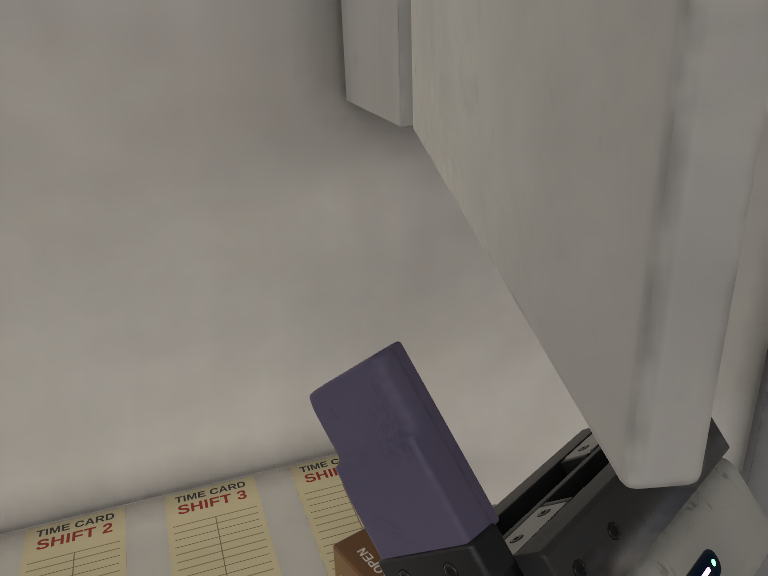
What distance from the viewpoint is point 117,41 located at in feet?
1.71

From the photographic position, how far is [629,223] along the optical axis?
124 mm

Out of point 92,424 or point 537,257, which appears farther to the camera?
point 92,424

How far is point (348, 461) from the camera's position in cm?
19.5

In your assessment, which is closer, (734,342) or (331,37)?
(331,37)

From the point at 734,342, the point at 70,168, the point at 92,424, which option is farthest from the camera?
the point at 734,342

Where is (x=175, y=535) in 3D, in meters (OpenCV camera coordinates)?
(-0.183, 0.218, 0.621)

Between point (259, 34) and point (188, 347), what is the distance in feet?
0.90

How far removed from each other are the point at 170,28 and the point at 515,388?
496 mm

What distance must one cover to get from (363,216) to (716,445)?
0.45 metres

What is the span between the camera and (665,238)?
0.11 meters

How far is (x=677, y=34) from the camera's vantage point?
0.10m

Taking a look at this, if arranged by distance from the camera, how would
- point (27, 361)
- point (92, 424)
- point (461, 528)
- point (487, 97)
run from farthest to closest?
point (92, 424), point (27, 361), point (487, 97), point (461, 528)

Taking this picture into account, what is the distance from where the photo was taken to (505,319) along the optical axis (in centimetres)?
73.6

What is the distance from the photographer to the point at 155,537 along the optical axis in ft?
2.04

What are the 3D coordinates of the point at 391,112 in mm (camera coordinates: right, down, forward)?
(5, -122, 492)

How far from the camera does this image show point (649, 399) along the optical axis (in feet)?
0.41

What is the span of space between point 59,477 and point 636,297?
0.64 meters

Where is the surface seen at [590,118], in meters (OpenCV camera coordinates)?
(0.041, -0.034, 0.140)

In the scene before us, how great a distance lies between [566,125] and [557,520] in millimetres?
103

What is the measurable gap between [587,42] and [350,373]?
0.10 m

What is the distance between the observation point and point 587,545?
180mm

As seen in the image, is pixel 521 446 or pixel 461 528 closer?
pixel 461 528
